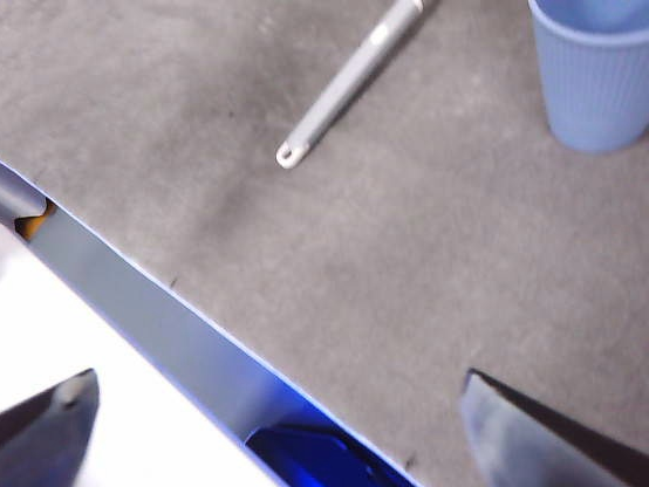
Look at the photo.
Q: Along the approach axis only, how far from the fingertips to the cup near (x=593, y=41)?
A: 15.2 centimetres
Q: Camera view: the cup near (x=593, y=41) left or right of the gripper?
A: right
